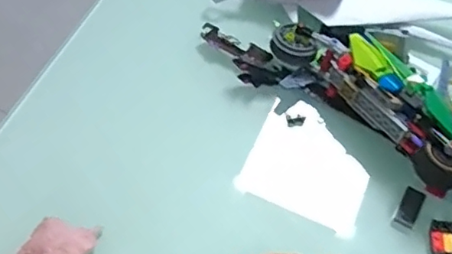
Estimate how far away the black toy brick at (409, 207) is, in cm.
42.5
